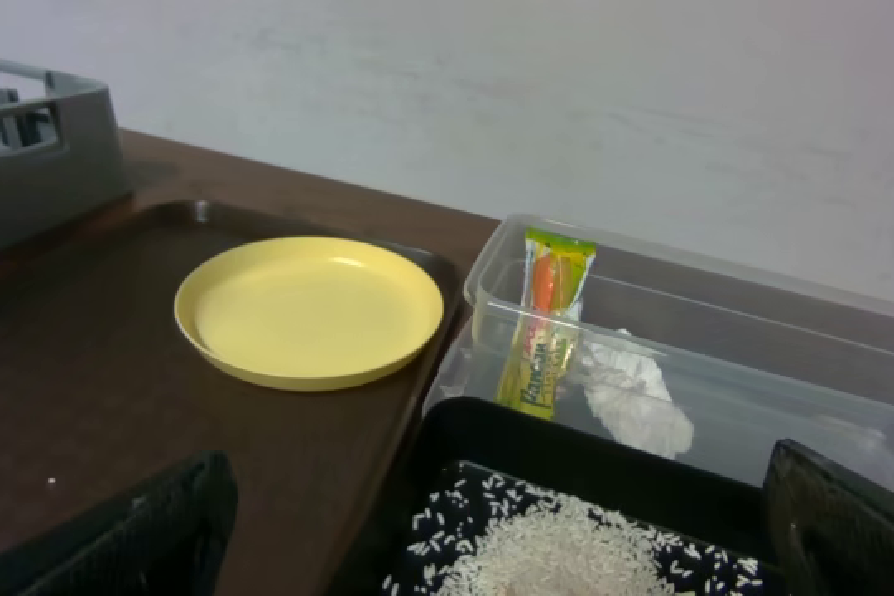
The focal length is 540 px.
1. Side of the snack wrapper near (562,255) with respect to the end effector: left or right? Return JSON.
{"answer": "right"}
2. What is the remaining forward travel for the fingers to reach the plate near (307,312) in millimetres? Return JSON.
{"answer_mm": 288}
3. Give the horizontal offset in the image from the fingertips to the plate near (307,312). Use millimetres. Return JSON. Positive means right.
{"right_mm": -138}
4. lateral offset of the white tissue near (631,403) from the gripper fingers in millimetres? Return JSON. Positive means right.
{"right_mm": 86}
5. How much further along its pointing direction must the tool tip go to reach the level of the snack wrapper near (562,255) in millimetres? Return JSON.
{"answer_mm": 258}
